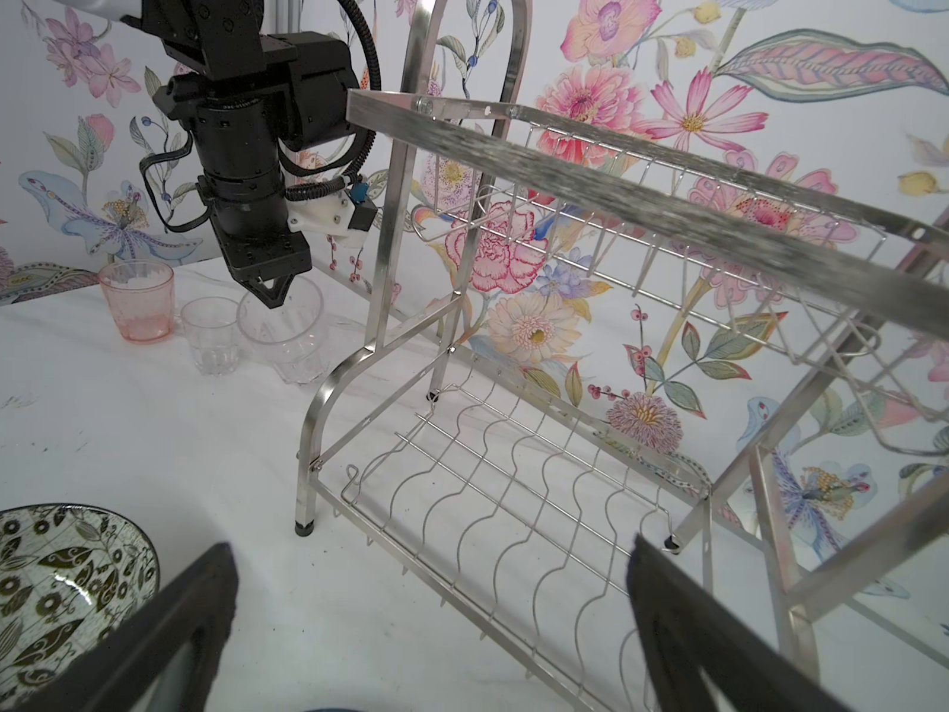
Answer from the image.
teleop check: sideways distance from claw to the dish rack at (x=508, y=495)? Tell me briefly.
About 0.092 m right.

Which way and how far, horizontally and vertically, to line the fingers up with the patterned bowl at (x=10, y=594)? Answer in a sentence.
I'd say 0.237 m left and 0.140 m down.

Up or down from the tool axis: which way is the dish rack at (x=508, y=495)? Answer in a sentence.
You'd move down.

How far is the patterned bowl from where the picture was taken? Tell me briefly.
0.229 m, roughly.

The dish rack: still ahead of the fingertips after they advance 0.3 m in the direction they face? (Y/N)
N.

